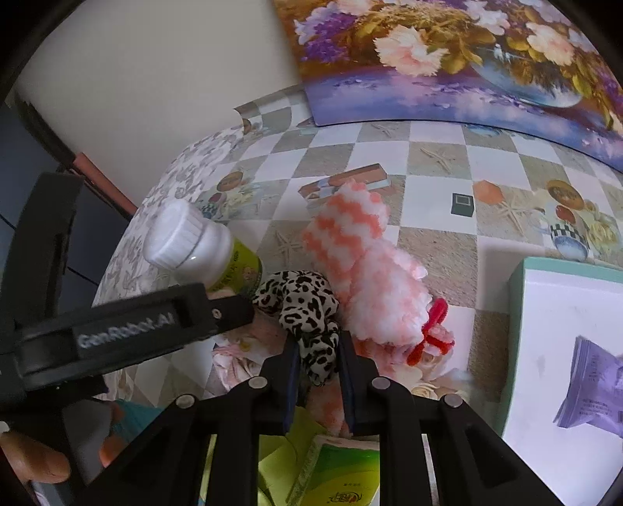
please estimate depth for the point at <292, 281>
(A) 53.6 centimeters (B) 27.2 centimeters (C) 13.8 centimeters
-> (C)
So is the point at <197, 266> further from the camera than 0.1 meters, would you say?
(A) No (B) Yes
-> (B)
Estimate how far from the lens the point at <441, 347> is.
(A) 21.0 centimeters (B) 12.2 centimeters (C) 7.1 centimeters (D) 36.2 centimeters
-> (B)
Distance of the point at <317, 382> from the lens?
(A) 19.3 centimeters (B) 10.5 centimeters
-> (B)
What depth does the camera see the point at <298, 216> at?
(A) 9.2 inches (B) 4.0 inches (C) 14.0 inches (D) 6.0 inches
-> (A)
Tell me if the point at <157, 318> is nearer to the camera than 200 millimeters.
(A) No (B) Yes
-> (B)
